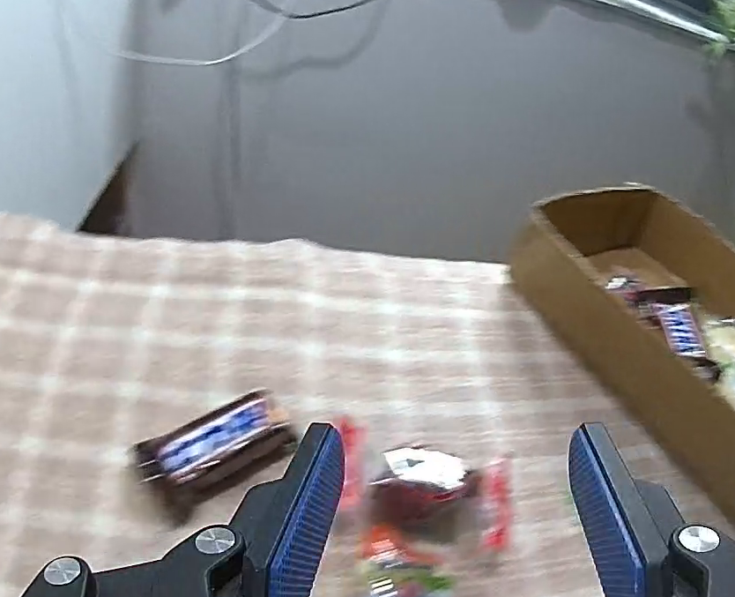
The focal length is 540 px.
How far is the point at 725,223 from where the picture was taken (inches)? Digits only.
33.2

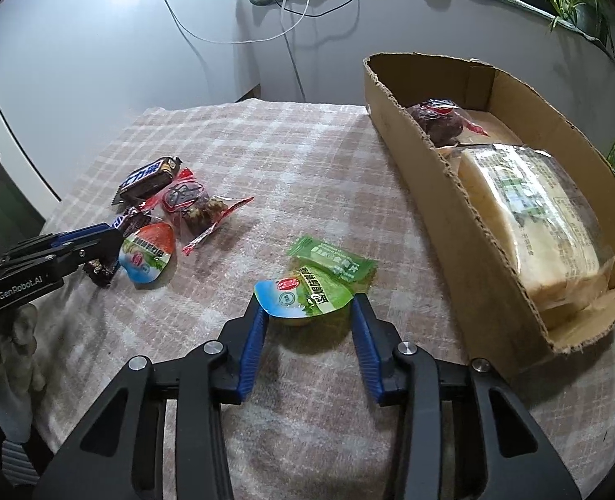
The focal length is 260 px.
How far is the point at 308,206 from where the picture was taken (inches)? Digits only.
6.7

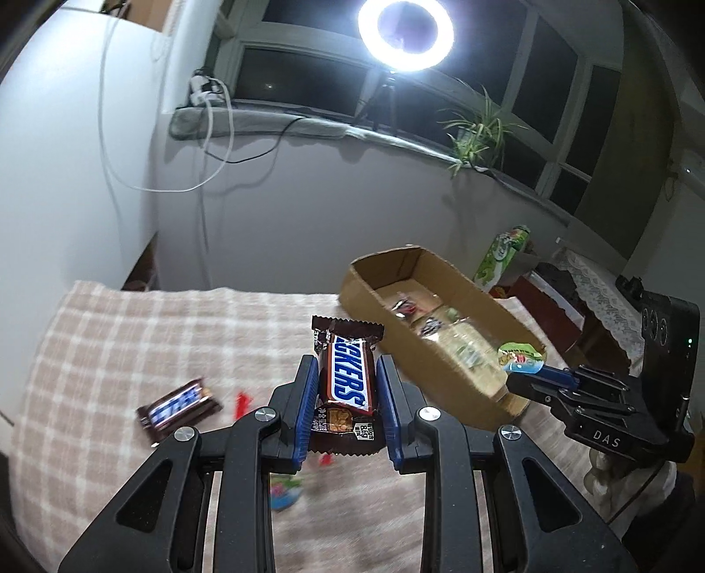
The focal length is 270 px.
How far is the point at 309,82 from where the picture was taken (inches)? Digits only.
40.6

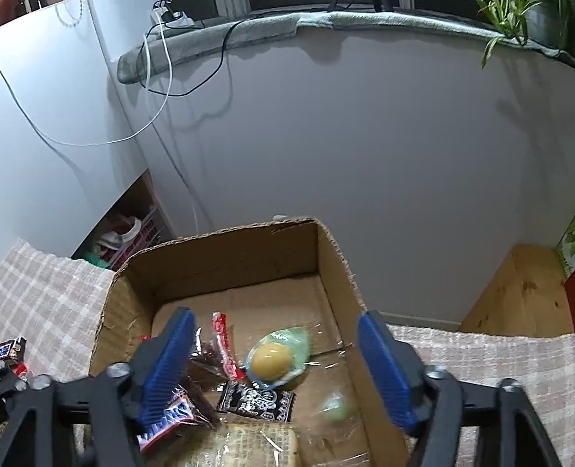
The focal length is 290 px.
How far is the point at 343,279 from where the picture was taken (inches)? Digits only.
7.0

